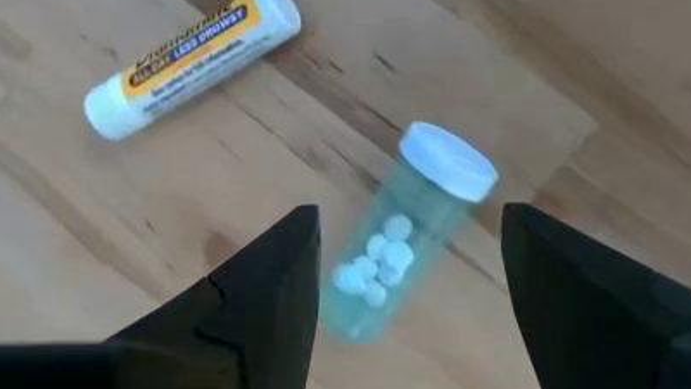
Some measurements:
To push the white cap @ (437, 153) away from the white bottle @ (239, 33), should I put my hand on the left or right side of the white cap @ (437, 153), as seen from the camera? left
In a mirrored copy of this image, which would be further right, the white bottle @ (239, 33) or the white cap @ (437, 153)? the white bottle
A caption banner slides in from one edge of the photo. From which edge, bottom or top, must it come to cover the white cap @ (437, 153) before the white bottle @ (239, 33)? bottom
